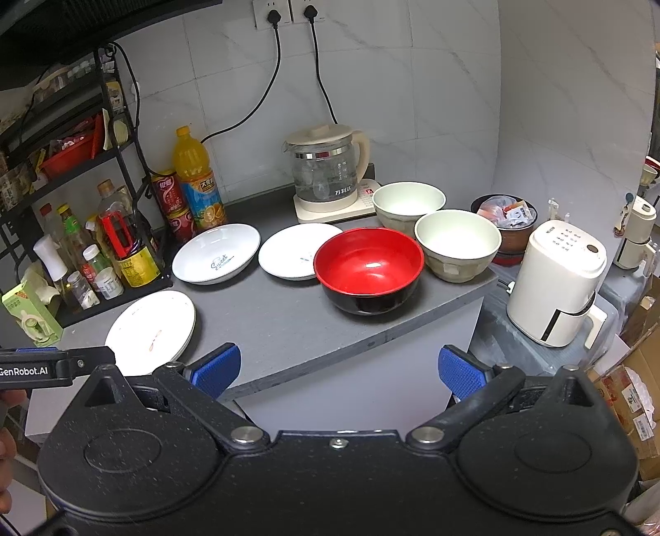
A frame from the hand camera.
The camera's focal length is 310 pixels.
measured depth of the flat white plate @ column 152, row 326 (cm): 47.9
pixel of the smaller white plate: column 297, row 257
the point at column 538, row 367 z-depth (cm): 58.9
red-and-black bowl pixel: column 368, row 268
